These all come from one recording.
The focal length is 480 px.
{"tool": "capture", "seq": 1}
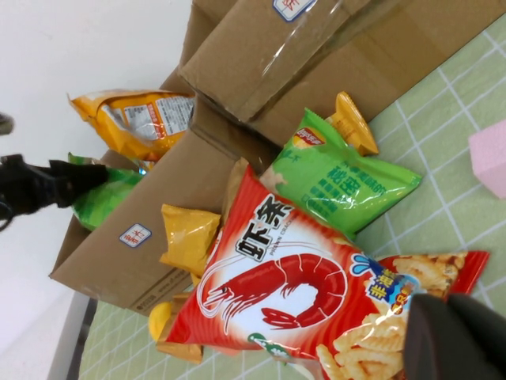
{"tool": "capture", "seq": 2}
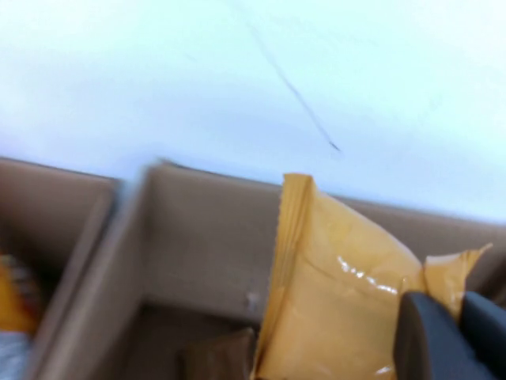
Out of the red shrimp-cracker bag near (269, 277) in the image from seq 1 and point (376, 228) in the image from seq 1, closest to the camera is the red shrimp-cracker bag near (269, 277) in the image from seq 1.
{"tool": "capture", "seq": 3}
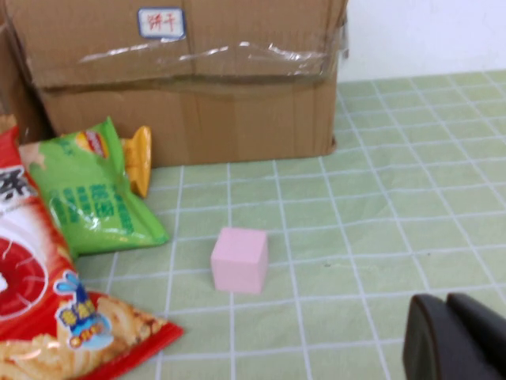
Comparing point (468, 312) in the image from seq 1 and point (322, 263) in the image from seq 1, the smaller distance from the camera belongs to point (468, 312) in the image from seq 1.
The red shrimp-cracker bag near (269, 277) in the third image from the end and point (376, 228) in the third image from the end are 13.0 centimeters apart.
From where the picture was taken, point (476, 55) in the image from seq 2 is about 28.1 centimeters away.
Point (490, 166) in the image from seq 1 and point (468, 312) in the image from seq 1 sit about 25.9 centimeters from each other.
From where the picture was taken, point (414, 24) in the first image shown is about 43.8 centimeters away.
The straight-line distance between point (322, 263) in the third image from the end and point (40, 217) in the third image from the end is 63.1 centimeters.
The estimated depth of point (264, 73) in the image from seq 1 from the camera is 45.8 centimeters.
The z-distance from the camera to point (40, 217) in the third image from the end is 81.7 centimeters.
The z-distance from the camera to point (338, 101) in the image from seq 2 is 31.1 centimeters.
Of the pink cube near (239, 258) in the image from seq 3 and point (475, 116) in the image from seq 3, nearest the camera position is the pink cube near (239, 258) in the image from seq 3.
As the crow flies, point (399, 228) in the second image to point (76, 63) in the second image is 25.2 centimeters.
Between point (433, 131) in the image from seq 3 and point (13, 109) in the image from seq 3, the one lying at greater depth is point (433, 131) in the image from seq 3.
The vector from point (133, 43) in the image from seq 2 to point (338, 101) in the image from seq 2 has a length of 13.4 centimeters.
